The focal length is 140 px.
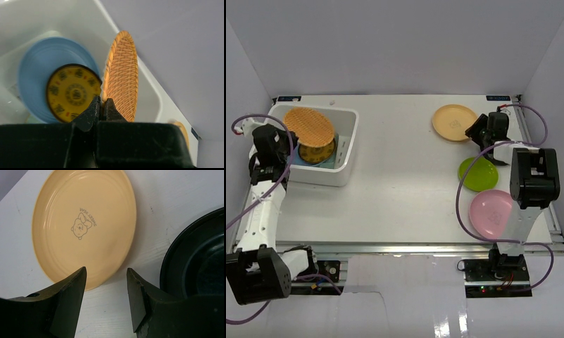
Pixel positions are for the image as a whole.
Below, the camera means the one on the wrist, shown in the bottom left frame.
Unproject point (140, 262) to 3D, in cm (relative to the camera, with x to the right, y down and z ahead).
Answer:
(3.6, 0.8, 17.5)

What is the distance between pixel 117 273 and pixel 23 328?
147 millimetres

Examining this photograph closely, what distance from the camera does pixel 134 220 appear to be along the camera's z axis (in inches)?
6.91

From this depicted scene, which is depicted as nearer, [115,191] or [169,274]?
[169,274]

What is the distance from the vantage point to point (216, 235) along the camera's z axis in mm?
129

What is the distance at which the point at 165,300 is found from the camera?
0.211ft

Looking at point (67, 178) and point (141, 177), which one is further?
point (67, 178)

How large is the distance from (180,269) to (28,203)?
0.323 meters

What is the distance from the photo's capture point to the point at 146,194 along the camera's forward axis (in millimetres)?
171

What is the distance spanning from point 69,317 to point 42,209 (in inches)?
8.86

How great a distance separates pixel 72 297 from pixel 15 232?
31.3cm

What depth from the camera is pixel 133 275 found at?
11.7 cm

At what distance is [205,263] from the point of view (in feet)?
0.447

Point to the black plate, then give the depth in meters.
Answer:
(196, 261), 0.139 meters

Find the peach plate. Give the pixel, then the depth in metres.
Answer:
[84,226], 0.219 metres

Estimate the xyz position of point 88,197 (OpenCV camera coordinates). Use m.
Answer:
(-0.037, -0.092, 0.215)

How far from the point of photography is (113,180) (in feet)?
0.636

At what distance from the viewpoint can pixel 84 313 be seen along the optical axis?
0.221m

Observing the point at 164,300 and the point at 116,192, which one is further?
the point at 116,192
